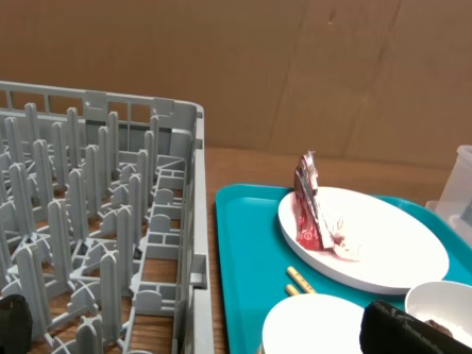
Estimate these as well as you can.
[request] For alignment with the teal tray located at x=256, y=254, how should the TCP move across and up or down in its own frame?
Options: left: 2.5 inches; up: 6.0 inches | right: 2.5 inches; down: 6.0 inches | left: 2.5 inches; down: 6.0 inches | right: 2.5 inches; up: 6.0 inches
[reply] right: 2.5 inches; down: 6.0 inches
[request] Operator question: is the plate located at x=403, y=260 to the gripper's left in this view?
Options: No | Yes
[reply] No
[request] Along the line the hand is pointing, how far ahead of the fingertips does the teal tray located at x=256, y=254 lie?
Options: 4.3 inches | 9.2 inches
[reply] 9.2 inches
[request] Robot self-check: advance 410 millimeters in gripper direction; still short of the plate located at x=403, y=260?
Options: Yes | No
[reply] No
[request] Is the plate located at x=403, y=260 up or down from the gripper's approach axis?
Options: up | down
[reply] down
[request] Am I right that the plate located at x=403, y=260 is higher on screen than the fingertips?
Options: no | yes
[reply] yes
